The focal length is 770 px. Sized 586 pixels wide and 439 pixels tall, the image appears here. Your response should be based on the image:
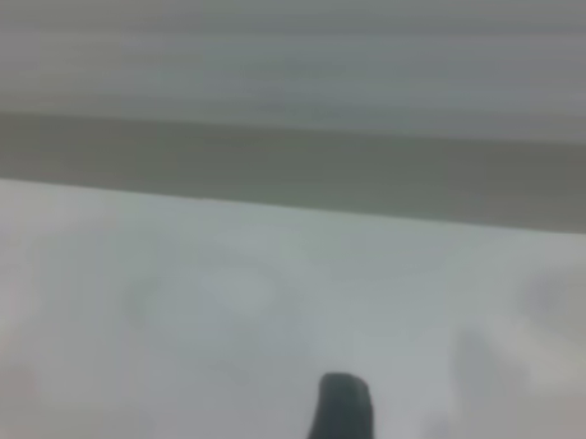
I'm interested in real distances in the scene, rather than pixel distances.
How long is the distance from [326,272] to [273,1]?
0.130 m

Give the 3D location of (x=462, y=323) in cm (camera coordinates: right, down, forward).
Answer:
(7.9, 4.8, 36.3)

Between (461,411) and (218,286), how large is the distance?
0.130m

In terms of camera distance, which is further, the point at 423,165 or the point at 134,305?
the point at 423,165

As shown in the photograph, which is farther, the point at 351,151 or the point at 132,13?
the point at 351,151

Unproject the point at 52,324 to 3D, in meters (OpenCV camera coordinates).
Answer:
(-0.123, 0.054, 0.398)

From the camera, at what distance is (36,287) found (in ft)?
1.328

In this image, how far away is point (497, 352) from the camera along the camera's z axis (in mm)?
357

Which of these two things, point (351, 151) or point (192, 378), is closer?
point (192, 378)

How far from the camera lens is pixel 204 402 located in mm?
374

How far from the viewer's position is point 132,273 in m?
0.398

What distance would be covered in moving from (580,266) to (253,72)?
0.189 meters

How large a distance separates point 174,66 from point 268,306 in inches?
5.56

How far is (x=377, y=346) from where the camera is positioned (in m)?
0.367

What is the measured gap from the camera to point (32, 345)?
0.396 meters

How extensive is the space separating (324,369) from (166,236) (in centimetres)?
10.7

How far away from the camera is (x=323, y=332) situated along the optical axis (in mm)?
373

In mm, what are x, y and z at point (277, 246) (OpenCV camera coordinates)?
(-8, 14, 389)

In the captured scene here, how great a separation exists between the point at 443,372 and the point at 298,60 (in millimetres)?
168

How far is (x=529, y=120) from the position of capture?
1.380ft

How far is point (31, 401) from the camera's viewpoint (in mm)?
388
